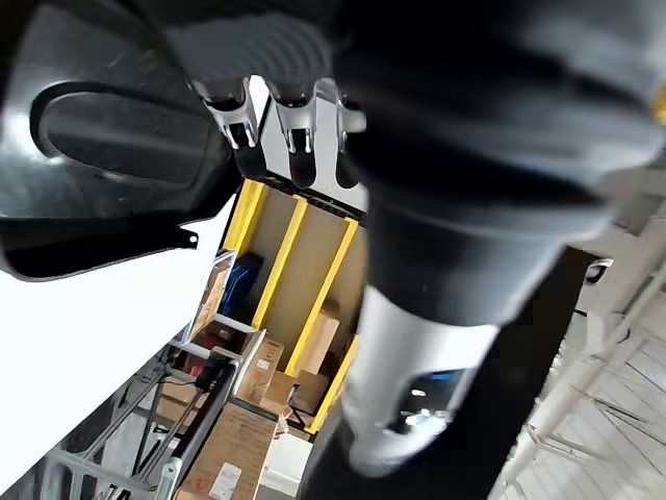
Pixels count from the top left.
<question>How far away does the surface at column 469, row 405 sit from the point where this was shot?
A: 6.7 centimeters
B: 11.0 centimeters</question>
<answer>B</answer>
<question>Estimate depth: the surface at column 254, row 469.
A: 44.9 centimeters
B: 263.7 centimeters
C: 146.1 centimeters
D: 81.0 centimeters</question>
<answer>C</answer>
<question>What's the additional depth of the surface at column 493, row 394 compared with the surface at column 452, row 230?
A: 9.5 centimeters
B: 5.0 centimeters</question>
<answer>B</answer>
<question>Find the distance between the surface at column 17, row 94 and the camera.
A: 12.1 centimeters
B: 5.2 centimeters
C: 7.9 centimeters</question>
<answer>A</answer>
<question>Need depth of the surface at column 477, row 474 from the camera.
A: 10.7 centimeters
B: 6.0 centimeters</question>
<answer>A</answer>
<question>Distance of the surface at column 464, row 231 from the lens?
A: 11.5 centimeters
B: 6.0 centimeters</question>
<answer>B</answer>
